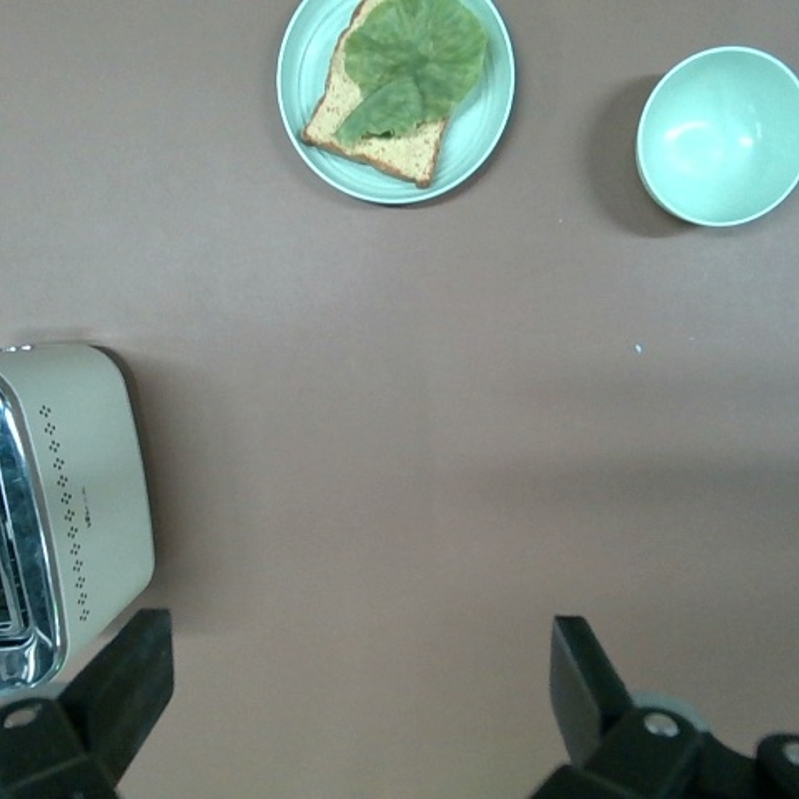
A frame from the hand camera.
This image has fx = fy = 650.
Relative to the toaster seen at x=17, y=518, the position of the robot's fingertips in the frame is lower.
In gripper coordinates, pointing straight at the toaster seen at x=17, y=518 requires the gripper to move down.
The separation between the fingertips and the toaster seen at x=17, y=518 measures 388 millimeters.
